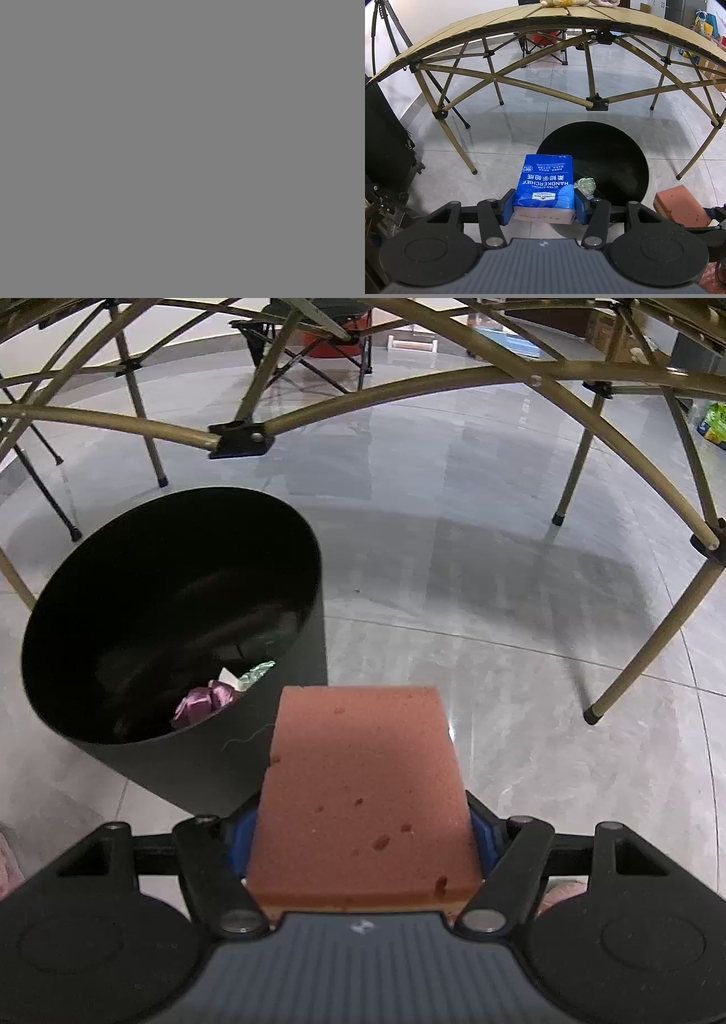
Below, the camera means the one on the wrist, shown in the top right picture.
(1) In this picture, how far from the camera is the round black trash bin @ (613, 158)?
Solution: That's 15.1 inches.
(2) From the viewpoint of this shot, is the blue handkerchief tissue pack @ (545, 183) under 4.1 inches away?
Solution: no
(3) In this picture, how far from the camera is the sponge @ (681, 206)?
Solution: Depth: 7.4 inches.
